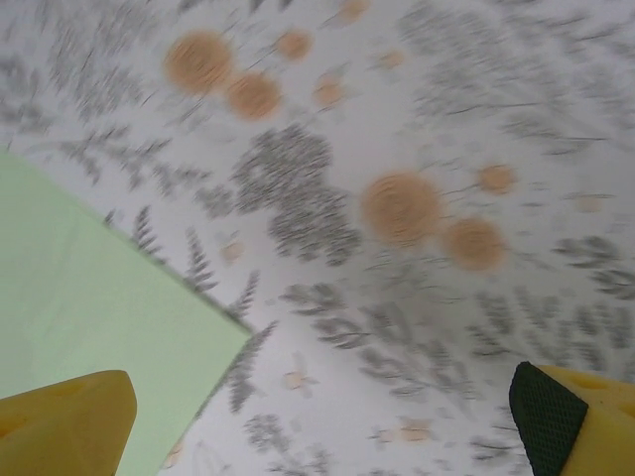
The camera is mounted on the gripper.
Question: Is it the point at (440, 424) or the point at (219, 116) that's closer to the camera?
Answer: The point at (440, 424)

Question: Estimate how far the point at (559, 121) lies from the point at (440, 424) in the physical scene. (in millimeters)
Answer: 174 mm

Question: Tell me how far into the scene the point at (559, 121) sits, measured from the camera. (in millimeters)
Answer: 212 mm

Question: Distance from the point at (591, 25) to the point at (536, 441) (millimeters)?
Answer: 242 mm

Question: which one is more distant the point at (536, 441) or the point at (591, 25)
Answer: The point at (591, 25)

Question: How far is the point at (54, 229) from me, looking through this camera (millimeters)?
Answer: 215 mm

